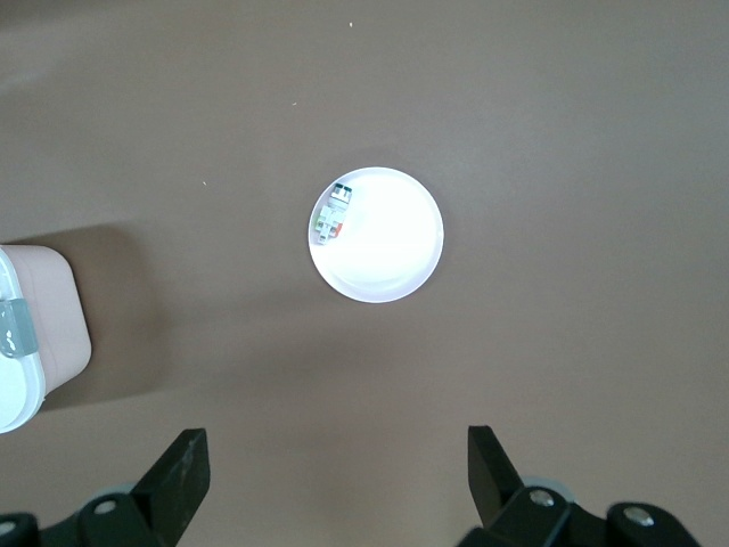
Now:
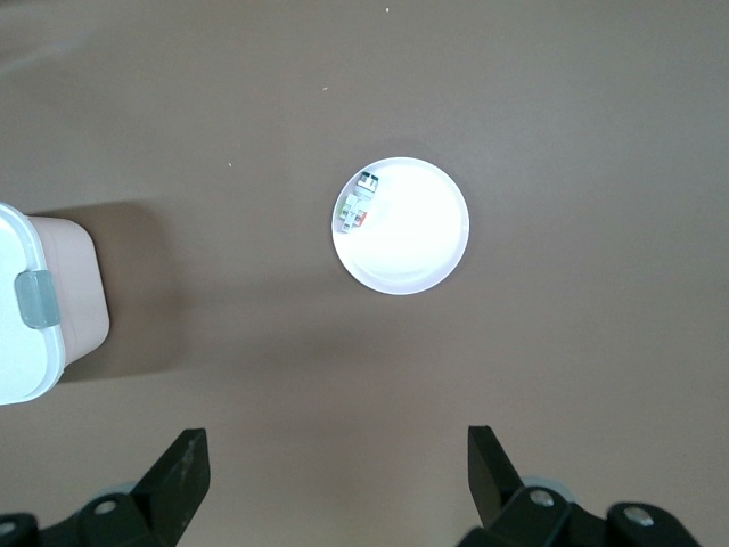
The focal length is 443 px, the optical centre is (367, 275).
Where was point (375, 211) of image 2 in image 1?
[350, 221]
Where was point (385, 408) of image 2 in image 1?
[372, 416]
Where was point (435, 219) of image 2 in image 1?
[410, 226]
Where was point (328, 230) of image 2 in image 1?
[305, 243]
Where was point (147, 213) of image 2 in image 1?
[124, 236]
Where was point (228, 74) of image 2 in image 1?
[198, 94]
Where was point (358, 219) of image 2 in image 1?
[333, 230]
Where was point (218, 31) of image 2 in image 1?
[185, 53]
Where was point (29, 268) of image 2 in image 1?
[3, 297]
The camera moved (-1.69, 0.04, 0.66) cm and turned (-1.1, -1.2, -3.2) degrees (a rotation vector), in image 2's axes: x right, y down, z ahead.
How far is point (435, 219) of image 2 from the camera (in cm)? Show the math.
In image 1: (410, 226)
Lens distortion: small
Without the rotation = (410, 226) rotated by (1.1, 1.2, 3.2) degrees = (422, 220)
Disparity in x = 422 - 435 = -13 px
Pixels from centre = 422 - 367 = 55 px
Depth = (focal length * move right - pixels from centre * move ahead) / disparity = (443 * (-1.69) - 55 * 0.66) / (-13) = (-748.67 - 36.3) / (-13) = -784.97 / (-13) = 60.4 cm
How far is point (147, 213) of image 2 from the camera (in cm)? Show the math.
In image 1: (124, 236)
Lens distortion: small
Without the rotation = (124, 236) rotated by (1.1, 1.2, 3.2) degrees = (138, 215)
Disparity in x = 138 - 147 = -9 px, too small to triangulate
Depth ≈ 63.1 cm
